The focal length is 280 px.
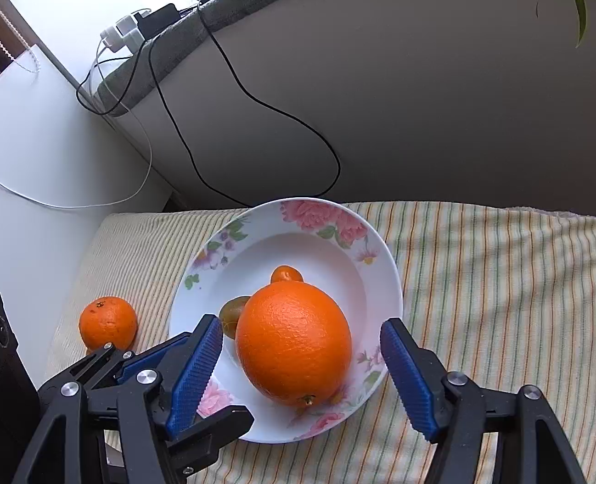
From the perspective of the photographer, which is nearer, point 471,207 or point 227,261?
point 471,207

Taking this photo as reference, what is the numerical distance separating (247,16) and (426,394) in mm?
356

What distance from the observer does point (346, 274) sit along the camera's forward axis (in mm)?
189

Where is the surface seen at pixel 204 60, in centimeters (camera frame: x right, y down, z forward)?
(-12.3, -24.0, 30.2)

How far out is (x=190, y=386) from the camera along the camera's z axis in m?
0.07

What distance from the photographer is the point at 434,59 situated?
0.23 metres

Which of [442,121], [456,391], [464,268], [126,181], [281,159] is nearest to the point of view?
[456,391]

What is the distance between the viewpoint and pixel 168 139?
463mm

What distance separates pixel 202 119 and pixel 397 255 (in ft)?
1.20

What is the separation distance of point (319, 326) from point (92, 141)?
0.58 m

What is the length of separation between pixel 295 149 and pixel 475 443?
430mm

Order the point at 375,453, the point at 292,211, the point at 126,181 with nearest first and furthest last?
the point at 375,453, the point at 292,211, the point at 126,181

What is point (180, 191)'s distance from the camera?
62.8 cm

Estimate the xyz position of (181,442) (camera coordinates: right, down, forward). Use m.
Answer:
(-0.047, 0.080, 0.085)

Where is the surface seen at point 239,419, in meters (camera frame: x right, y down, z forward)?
(-0.025, 0.074, 0.100)

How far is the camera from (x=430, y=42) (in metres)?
0.22

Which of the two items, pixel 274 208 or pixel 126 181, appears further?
pixel 126 181

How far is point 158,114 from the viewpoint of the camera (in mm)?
407

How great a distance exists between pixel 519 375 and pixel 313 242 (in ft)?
0.57

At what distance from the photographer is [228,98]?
35.7 centimetres

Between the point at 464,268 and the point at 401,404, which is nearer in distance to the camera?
the point at 401,404

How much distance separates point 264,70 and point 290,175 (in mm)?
202

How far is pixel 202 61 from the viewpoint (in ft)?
0.99
